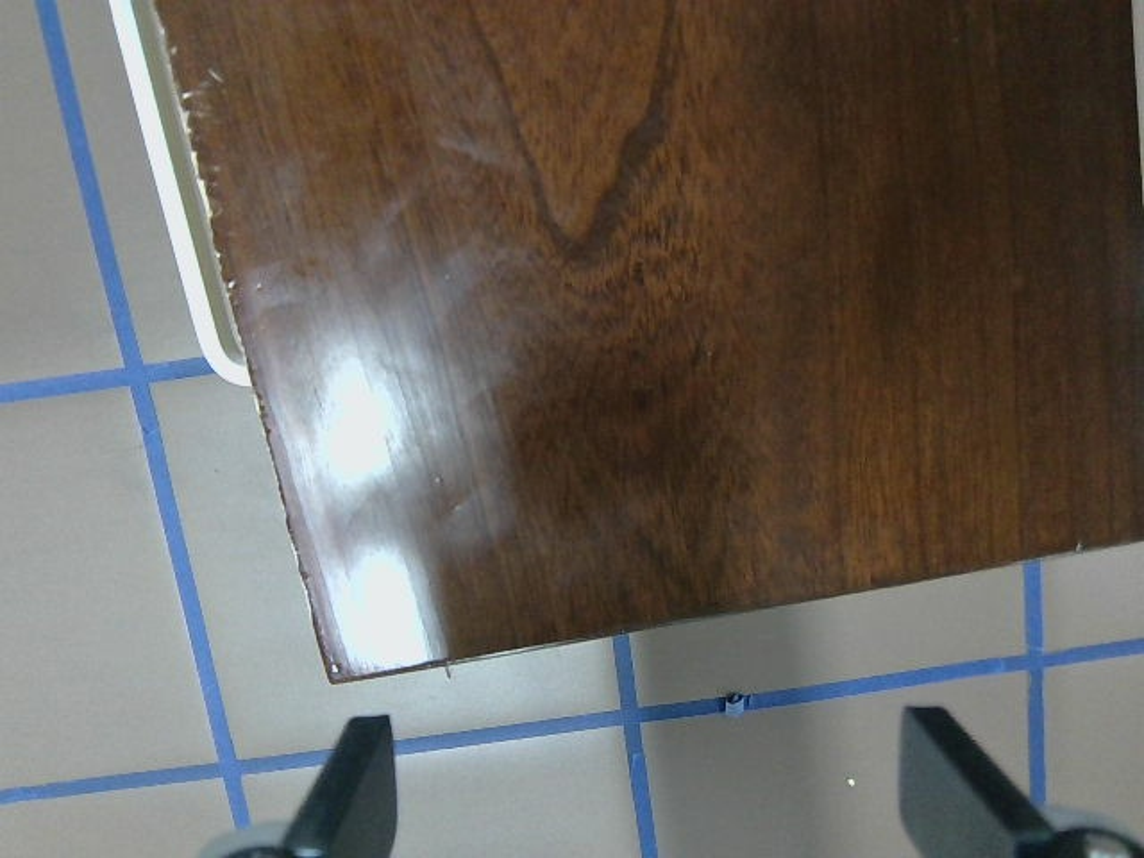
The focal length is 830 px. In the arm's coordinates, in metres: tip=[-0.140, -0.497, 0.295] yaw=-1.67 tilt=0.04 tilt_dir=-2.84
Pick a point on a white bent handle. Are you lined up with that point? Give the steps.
White bent handle: at (165, 134)
Spot straight below the gripper: (614, 574)
Gap right in the picture ≈ -0.146 m
Gap up in the picture ≈ 0.141 m
Picture right, in the arm's axes = (cos(yaw), sin(yaw)) = (cos(-1.67), sin(-1.67)) = (-0.099, -0.995)
Picture up, in the arm's axes = (-sin(yaw), cos(yaw)) = (0.995, -0.099)
Move = gap right × picture right + gap up × picture up = -0.146 × (-0.099, -0.995) + 0.141 × (0.995, -0.099) = (0.155, 0.131) m
Goal = tip + move = (-0.140, -0.497) + (0.155, 0.131) = (0.015, -0.366) m
Length of the move = √(0.155² + 0.131²) = 0.203 m
Lined up (within 0.02 m)? 0.203 ≥ 0.02, so no
